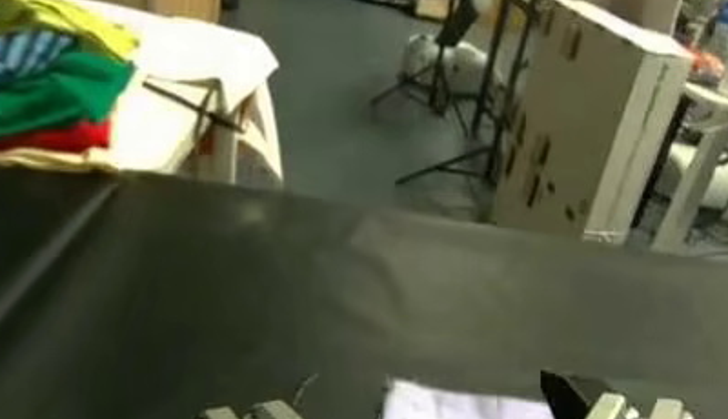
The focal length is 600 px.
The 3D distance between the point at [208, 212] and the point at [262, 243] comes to 6.2 cm.
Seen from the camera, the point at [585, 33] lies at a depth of 145.6 cm.
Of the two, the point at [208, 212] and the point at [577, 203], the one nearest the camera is the point at [208, 212].
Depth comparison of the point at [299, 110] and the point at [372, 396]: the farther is the point at [299, 110].
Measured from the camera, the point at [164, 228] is 49.2 cm away.
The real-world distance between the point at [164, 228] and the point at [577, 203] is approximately 114.2 cm.
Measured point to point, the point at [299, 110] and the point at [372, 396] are 280.3 cm apart.
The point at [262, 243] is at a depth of 49.5 cm.
